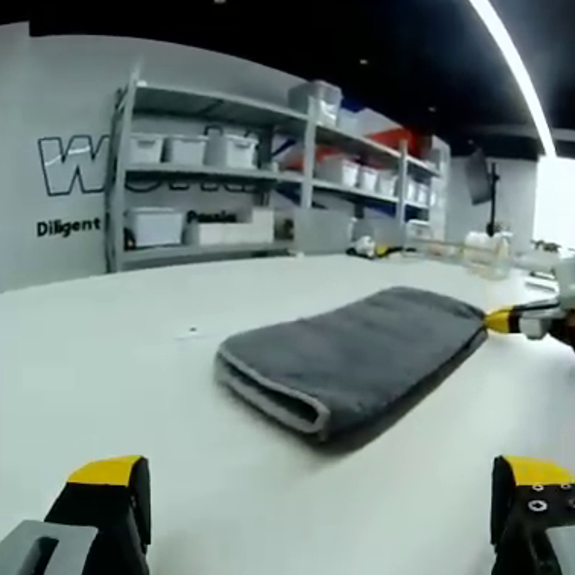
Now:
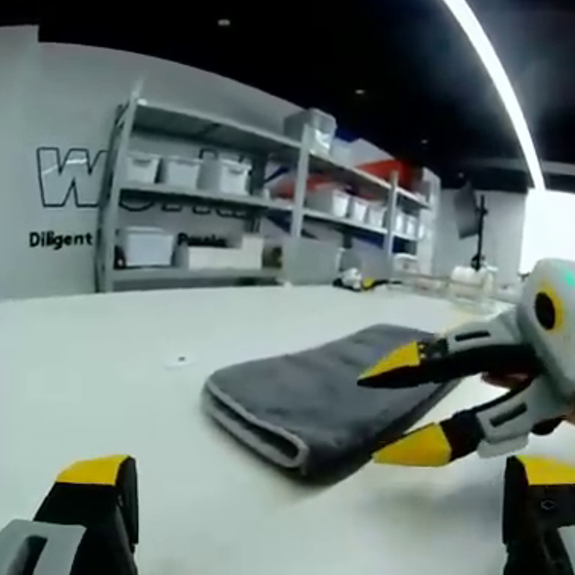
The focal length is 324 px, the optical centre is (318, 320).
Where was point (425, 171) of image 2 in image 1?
[434, 138]
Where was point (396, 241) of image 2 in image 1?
[408, 209]
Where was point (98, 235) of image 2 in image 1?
[106, 218]
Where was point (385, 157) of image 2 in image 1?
[393, 126]
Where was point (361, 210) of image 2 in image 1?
[371, 179]
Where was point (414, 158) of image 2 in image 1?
[423, 127]
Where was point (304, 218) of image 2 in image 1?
[314, 189]
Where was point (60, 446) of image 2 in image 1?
[69, 424]
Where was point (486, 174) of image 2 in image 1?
[495, 140]
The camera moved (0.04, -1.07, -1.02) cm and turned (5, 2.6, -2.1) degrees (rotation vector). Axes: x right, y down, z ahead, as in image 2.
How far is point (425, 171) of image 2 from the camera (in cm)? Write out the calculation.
Same point in image 1: (434, 138)
Lens distortion: too large to triangulate
Depth ≈ 509.9 cm
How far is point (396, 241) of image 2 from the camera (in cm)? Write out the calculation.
Same point in image 1: (408, 209)
Lens distortion: too large to triangulate
Depth ≈ 476.7 cm
